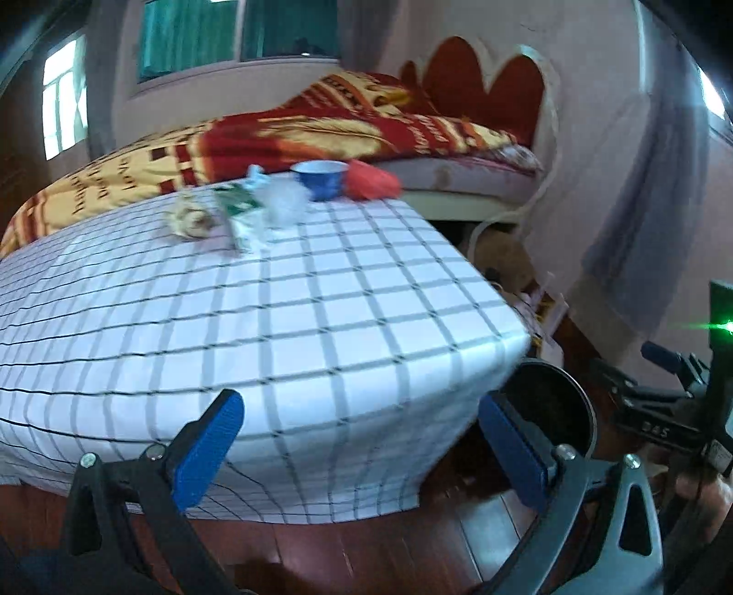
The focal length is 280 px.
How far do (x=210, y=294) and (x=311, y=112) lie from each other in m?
0.934

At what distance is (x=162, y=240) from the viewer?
32.1 cm

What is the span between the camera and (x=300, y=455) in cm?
20.1

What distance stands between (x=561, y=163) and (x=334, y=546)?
4.272 ft

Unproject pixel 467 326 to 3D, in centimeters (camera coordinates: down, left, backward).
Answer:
(1.2, -9.2, -22.2)

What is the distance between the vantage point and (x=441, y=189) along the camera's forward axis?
749mm

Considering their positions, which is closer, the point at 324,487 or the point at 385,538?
the point at 324,487

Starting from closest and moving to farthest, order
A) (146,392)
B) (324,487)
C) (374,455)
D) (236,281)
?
(146,392)
(236,281)
(374,455)
(324,487)

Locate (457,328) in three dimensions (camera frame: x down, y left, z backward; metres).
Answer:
(0.014, -0.082, -0.221)

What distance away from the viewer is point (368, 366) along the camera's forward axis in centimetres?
19.1

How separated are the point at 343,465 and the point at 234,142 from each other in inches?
26.18

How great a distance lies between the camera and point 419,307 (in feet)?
0.780

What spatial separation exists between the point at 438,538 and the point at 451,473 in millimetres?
156

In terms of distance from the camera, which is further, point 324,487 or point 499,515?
point 499,515

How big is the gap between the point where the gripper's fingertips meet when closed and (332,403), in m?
0.057

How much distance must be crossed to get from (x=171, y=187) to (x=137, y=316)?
0.453m

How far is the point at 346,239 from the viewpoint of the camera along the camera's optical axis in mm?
322

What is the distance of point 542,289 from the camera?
0.899 m

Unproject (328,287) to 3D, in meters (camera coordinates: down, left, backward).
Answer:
(-0.022, 0.027, -0.253)

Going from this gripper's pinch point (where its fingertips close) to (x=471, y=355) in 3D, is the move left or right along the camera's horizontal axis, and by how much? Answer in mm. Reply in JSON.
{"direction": "right", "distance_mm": 89}

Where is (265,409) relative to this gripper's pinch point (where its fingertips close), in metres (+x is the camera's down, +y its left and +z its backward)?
(0.029, 0.060, -0.036)

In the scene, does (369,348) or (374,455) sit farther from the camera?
(374,455)

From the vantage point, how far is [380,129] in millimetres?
606

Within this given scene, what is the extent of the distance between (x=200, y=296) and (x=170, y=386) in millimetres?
101

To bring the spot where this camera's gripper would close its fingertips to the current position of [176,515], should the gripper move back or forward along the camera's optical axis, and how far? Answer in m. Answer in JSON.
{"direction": "back", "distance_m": 0.089}

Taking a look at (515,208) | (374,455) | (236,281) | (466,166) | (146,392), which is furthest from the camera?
(515,208)

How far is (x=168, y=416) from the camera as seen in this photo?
0.150 m
